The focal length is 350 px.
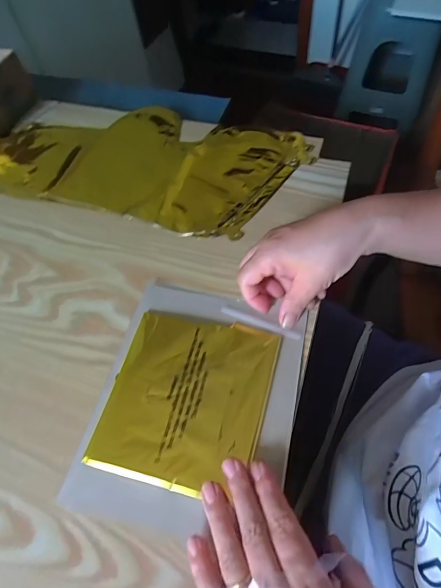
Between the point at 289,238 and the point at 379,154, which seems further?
the point at 379,154

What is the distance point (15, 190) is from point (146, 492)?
0.42 meters

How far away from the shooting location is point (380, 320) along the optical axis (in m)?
0.83

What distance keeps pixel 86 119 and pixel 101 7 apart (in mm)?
1047

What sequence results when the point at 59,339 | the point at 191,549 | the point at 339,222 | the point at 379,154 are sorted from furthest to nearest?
the point at 379,154, the point at 59,339, the point at 339,222, the point at 191,549

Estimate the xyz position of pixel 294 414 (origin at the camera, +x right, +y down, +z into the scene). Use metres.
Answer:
(0.062, 0.100, 0.296)

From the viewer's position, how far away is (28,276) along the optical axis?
15.70 inches

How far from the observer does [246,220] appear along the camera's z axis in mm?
408

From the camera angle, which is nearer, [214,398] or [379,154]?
[214,398]

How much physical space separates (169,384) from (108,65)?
1.62 metres

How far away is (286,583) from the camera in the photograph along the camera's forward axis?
0.680 feet

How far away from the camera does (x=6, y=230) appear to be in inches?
17.43

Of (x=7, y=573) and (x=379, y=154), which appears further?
(x=379, y=154)

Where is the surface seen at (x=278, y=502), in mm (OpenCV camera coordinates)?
(39, 138, 239)

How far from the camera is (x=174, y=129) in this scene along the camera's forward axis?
0.53m

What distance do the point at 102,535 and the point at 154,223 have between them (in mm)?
296

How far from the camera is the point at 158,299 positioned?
1.186 feet

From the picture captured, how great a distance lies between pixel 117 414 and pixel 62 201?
0.29 metres

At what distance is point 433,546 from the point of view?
0.23 meters

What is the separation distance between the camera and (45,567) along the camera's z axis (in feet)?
0.86

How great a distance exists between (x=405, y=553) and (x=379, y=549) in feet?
0.07

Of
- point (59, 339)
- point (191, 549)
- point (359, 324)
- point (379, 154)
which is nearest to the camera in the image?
point (191, 549)

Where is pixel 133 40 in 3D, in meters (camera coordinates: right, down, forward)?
(-0.331, -0.976, 1.338)
